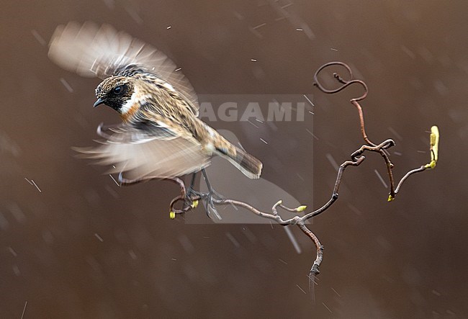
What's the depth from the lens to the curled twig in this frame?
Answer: approximately 48.3 cm
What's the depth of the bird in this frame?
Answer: approximately 54.6 cm
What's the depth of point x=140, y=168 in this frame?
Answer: approximately 49.4 cm
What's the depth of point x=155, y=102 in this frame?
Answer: approximately 55.0 cm
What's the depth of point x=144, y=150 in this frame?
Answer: approximately 51.2 cm
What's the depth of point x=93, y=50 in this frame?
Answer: approximately 60.3 cm
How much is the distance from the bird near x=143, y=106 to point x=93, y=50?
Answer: approximately 8.3 cm
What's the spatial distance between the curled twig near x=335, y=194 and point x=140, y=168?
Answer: approximately 11.5 cm
